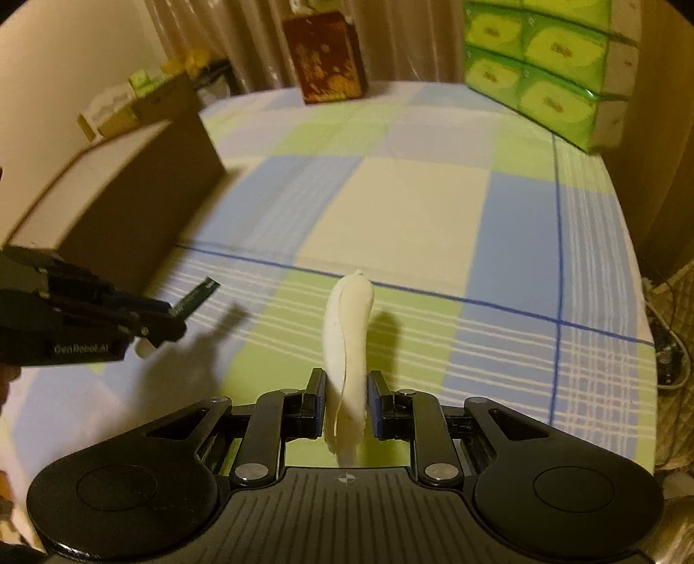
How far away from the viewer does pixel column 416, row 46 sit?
Pixel column 416, row 46 sits about 1048 millimetres away.

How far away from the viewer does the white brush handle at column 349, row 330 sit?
The white brush handle at column 349, row 330 sits about 152 millimetres away.

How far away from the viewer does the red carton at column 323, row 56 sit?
The red carton at column 323, row 56 sits about 404 millimetres away.

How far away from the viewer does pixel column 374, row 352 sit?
Pixel column 374, row 352 sits about 219 millimetres away.

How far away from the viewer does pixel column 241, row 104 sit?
Pixel column 241, row 104 sits about 595 millimetres away.

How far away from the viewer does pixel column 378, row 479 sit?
Pixel column 378, row 479 sits about 56 millimetres away.

